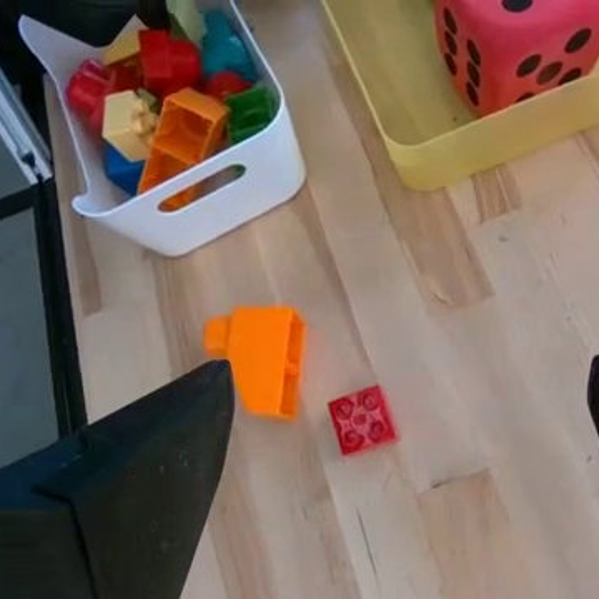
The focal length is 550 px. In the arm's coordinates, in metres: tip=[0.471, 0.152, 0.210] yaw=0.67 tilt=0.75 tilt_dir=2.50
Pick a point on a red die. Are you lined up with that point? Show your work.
Red die: at (518, 44)
Spot straight below the gripper: (479, 462)
Offset right in the image ≈ 0.039 m
Offset up in the image ≈ 0.219 m
Image right, in the arm's axes = (cos(yaw), sin(yaw)) = (cos(0.67), sin(0.67)) = (0.784, 0.621)
Image up, in the arm's axes = (-sin(yaw), cos(yaw)) = (-0.621, 0.784)
Move = offset right × image right + offset up × image up = 0.039 × (0.784, 0.621) + 0.219 × (-0.621, 0.784) = (-0.105, 0.196) m
Goal = tip + move = (0.471, 0.152) + (-0.105, 0.196) = (0.366, 0.348) m
Distance to move = √((-0.105)² + 0.196²) = 0.222 m
Lined up (within 0.02 m)? 0.222 ≥ 0.02, so no
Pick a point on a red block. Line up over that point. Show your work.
Red block: at (170, 60)
Spot straight below the gripper: (479, 462)
Offset right in the image ≈ -0.186 m
Offset up in the image ≈ 0.256 m
Image right, in the arm's axes = (cos(yaw), sin(yaw)) = (cos(0.67), sin(0.67)) = (0.784, 0.621)
Image up, in the arm's axes = (-sin(yaw), cos(yaw)) = (-0.621, 0.784)
Move = offset right × image right + offset up × image up = -0.186 × (0.784, 0.621) + 0.256 × (-0.621, 0.784) = (-0.305, 0.085) m
Goal = tip + move = (0.471, 0.152) + (-0.305, 0.085) = (0.166, 0.237) m
Distance to move = √((-0.305)² + 0.085²) = 0.317 m
Lined up already (within 0.02 m)? 0.317 ≥ 0.02, so no
